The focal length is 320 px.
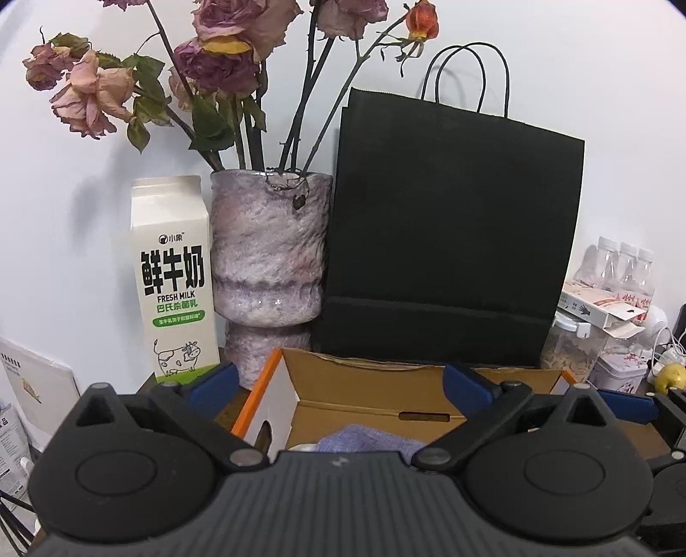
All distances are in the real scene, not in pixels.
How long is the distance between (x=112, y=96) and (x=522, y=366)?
462 mm

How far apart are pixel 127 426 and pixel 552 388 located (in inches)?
15.69

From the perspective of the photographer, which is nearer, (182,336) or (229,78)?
(229,78)

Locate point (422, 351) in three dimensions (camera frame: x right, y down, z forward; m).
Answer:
(0.083, 0.068, 0.317)

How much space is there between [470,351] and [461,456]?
11.00 inches

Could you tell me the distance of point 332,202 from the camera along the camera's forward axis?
0.968ft

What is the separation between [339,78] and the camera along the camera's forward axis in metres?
0.33

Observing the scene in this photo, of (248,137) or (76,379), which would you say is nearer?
(248,137)

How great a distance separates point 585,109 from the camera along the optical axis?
31.9 centimetres

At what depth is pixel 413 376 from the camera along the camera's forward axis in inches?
12.16

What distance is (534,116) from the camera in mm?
335

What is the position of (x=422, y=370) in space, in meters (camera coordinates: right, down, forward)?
(0.082, 0.085, 0.306)

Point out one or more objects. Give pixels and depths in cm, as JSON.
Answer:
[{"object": "open cardboard box", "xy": [378, 400], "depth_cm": 32.2}, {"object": "purple cloth", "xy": [364, 441], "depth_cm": 24.9}, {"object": "black paper bag", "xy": [453, 240], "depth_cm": 28.7}, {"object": "milk carton", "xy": [174, 279], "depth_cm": 25.4}]

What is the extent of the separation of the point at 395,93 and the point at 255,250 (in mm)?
258

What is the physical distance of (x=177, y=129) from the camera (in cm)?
35.6

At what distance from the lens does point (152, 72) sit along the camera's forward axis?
0.22 metres

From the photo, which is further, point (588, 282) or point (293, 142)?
point (588, 282)

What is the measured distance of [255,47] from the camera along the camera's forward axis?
16.7 cm
